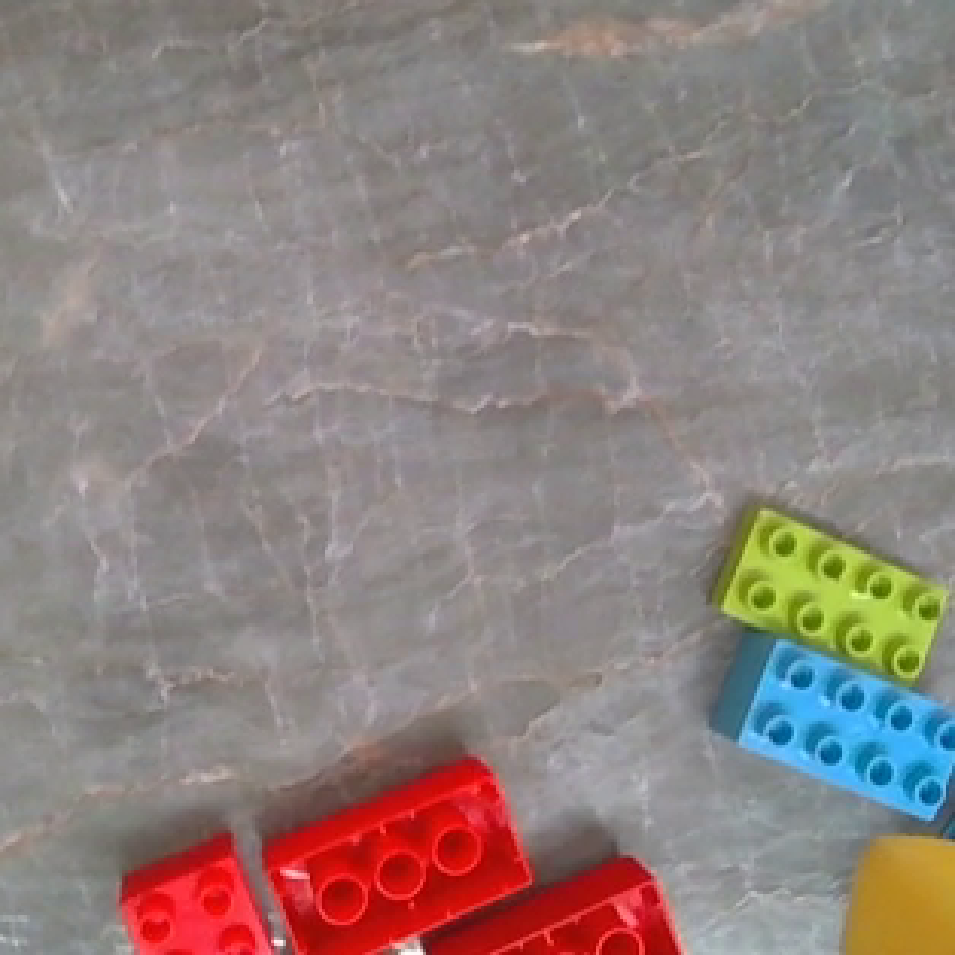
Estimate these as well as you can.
Input: Would the horizontal pixel coordinate of the centre be larger than that of the blue brick at 865,734?
Output: no
Input: In top-left-origin pixel coordinates, is the y of the blue brick at 865,734 minus the y of the lime green brick at 798,582 positive or negative?
Output: positive
Input: If the camera turned toward the lime green brick at 798,582 and badly overshot, from which edge of the view would the lime green brick at 798,582 leave, right or left?
Output: left
